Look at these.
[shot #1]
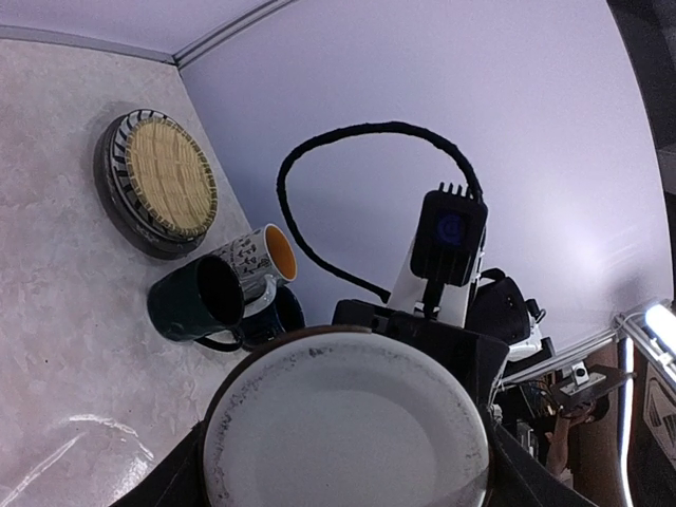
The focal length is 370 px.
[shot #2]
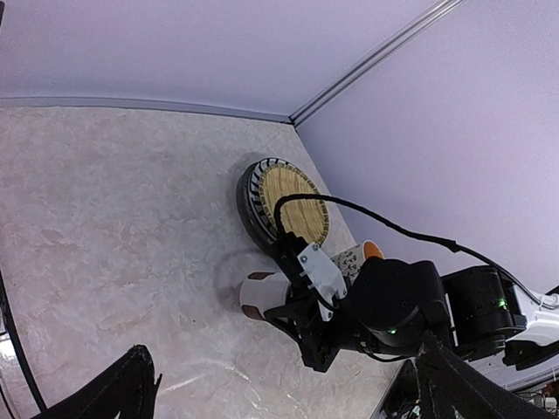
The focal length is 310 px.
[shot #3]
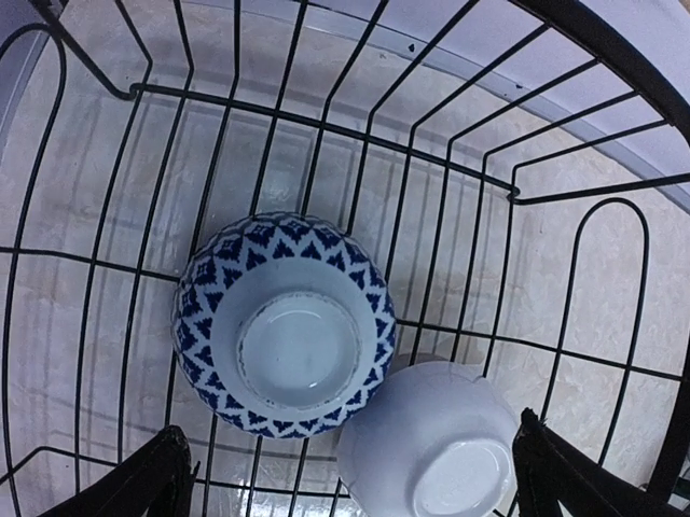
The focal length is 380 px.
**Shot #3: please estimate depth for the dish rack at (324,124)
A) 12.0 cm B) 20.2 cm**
B

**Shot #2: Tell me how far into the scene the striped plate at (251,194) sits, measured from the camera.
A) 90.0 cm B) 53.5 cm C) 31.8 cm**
B

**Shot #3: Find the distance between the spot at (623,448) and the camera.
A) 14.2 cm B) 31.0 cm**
B

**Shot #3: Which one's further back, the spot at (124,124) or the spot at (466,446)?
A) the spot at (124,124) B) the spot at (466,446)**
A

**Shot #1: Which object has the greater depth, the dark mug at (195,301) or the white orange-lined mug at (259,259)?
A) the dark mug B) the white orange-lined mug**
B

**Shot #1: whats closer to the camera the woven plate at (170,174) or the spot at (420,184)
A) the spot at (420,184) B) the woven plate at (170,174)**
B

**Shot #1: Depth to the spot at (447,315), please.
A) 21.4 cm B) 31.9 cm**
A

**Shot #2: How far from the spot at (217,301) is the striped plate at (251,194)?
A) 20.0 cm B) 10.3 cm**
A

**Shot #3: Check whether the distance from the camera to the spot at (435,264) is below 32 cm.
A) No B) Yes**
B

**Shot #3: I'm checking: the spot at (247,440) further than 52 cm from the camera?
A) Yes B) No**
B

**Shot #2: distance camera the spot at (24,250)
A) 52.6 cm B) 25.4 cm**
B

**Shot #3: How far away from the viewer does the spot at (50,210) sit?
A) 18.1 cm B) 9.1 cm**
A

